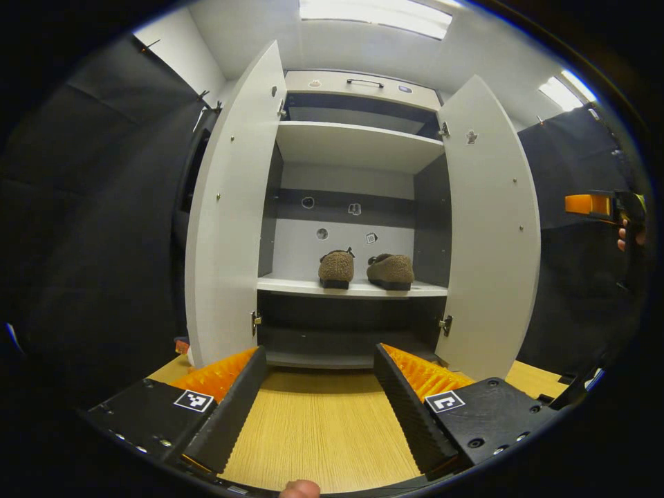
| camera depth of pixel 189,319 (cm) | 20 |
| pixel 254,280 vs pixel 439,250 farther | pixel 439,250 |
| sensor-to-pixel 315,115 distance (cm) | 59 |
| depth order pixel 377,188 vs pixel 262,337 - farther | pixel 377,188 |
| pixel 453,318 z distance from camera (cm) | 42 |
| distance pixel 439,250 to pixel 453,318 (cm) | 20 |
